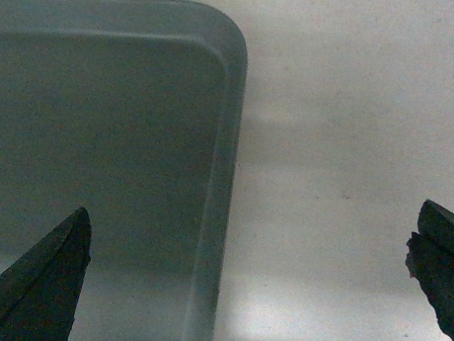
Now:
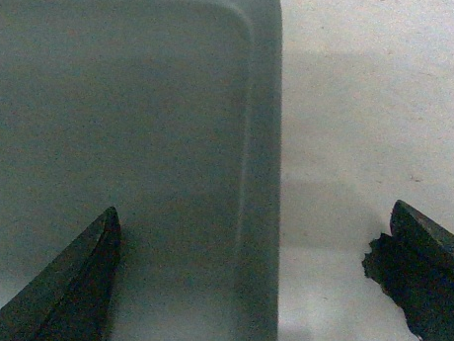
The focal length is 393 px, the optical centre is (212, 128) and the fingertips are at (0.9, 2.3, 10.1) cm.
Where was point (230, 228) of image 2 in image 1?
[194, 233]
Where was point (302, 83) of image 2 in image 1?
[265, 114]
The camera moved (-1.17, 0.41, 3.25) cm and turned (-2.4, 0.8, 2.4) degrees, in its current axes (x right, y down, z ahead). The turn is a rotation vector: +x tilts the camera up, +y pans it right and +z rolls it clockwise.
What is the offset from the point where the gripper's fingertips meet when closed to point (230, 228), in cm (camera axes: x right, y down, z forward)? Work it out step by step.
In image 1: (194, 233)
Lens distortion: small
Corrected for the turn = (194, 233) rotated by (2.4, -0.8, -2.4) degrees = (193, 216)
Parallax in x = 193 - 230 = -37 px
Pixels from centre = 193 - 212 = -19 px
Depth = (focal length * move right - pixels from centre * move ahead) / parallax = (393 * (-1.17) - (-19) * 3.25) / (-37) = (-459.81 - (-61.75)) / (-37) = -398.06 / (-37) = 10.8 cm
Right of the camera = (x - centre x) * depth / focal length = (230 - 212) * 10.8 / 393 = 0.5 cm
Down from the camera = (y - centre y) * depth / focal length = (228 - 128) * 10.8 / 393 = 2.7 cm
From the fingertips = (right, down, depth) - fingertips = (0.5, 2.7, 10.8) - (0.9, 2.3, 10.1) = (-0.4, 0.4, 0.7) cm
Between the fingers? yes
